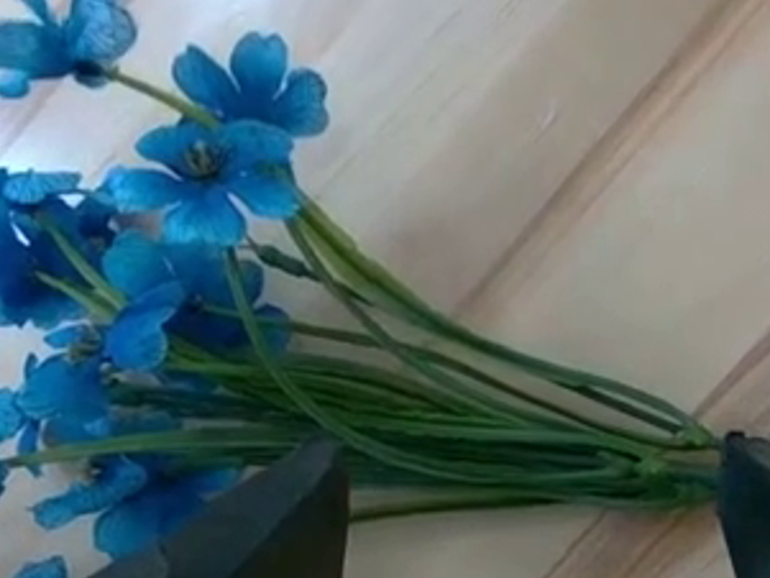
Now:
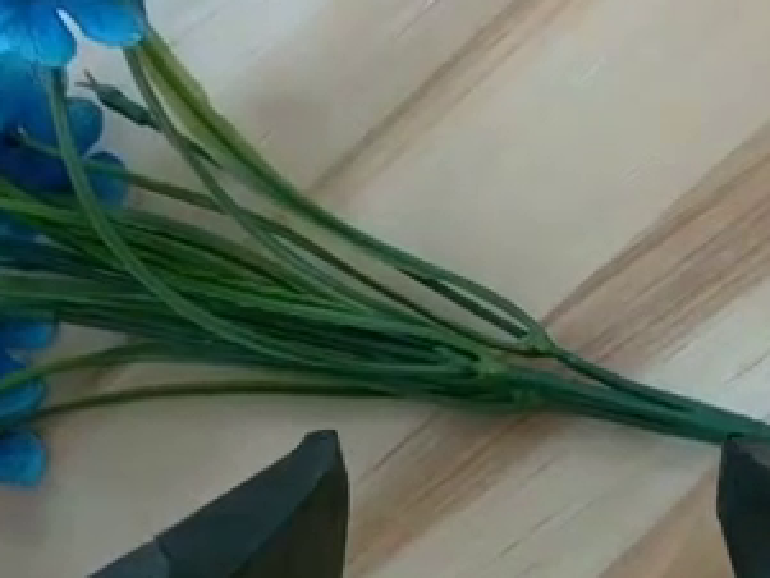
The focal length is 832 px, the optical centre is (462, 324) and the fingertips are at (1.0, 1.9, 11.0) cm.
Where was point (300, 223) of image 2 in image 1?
[452, 348]
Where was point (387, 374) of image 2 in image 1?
[552, 483]
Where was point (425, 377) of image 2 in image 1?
[589, 481]
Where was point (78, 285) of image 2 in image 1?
[260, 430]
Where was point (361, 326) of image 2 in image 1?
[522, 439]
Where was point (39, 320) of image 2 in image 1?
[229, 466]
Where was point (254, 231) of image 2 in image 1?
[411, 361]
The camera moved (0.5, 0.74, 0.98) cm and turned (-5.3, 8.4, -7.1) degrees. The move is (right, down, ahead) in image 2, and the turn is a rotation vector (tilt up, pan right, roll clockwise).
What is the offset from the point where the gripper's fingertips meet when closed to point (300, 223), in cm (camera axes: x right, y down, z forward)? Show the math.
In image 1: (452, 348)
Lens distortion: small
Corrected for the turn = (452, 348) rotated by (5.3, -8.4, 7.1) degrees = (331, 262)
Disparity in y = 262 - 223 = 39 px
Pixels from centre = 262 - 324 = -62 px
Depth = (focal length * move down - pixels from centre * move ahead) / disparity = (832 * 0.74 - (-62) * 0.98) / 39 = (615.68 - (-60.76)) / 39 = 676.44 / 39 = 17.3 cm
Right of the camera = (x - centre x) * depth / focal length = (300 - 462) * 17.3 / 832 = -3.4 cm
Down from the camera = (y - centre y) * depth / focal length = (223 - 324) * 17.3 / 832 = -2.1 cm
Offset = (right, down, depth) - fingertips = (-3.4, -2.1, 17.3) - (1.0, 1.9, 11.0) = (-4.4, -4.0, 6.3) cm
Between the fingers? no
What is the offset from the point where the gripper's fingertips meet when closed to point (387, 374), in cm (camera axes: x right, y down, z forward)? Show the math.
In image 1: (552, 483)
Lens distortion: small
Corrected for the turn = (552, 483) rotated by (5.3, -8.4, 7.1) degrees = (414, 406)
Disparity in y = 406 - 374 = 32 px
Pixels from centre = 406 - 324 = 82 px
Depth = (focal length * move down - pixels from centre * move ahead) / disparity = (832 * 0.74 - 82 * 0.98) / 32 = (615.68 - 80.36) / 32 = 535.32 / 32 = 16.7 cm
Right of the camera = (x - centre x) * depth / focal length = (387 - 462) * 16.7 / 832 = -1.5 cm
Down from the camera = (y - centre y) * depth / focal length = (374 - 324) * 16.7 / 832 = 1.0 cm
Offset = (right, down, depth) - fingertips = (-1.5, 1.0, 16.7) - (1.0, 1.9, 11.0) = (-2.5, -0.9, 5.7) cm
Between the fingers? no
